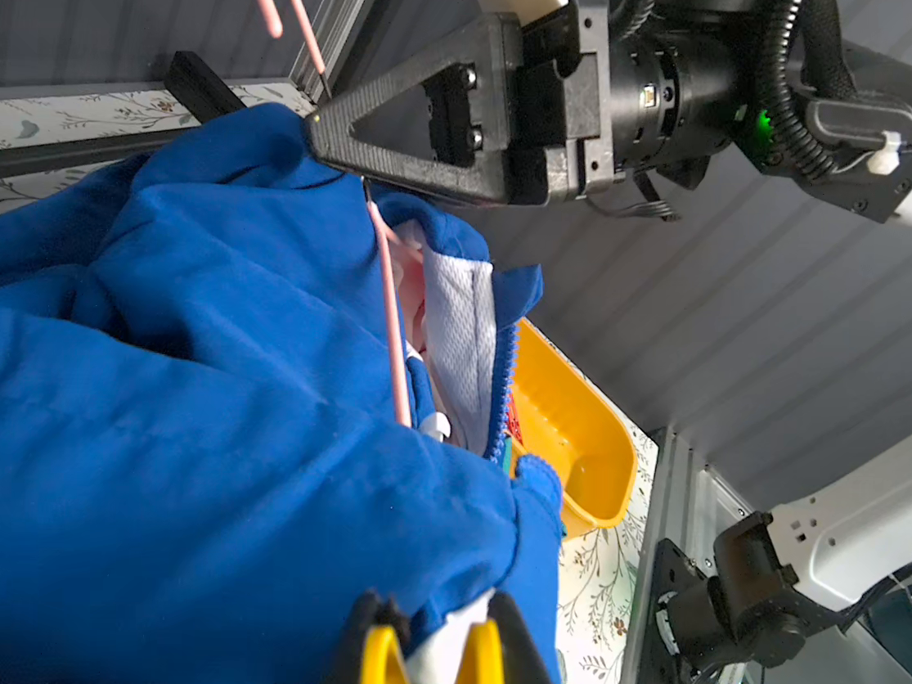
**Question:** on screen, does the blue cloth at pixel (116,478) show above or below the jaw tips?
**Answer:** Above

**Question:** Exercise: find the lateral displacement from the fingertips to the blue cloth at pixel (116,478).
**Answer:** Left by 7.3 cm

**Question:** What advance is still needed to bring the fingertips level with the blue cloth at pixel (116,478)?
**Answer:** 3.6 cm

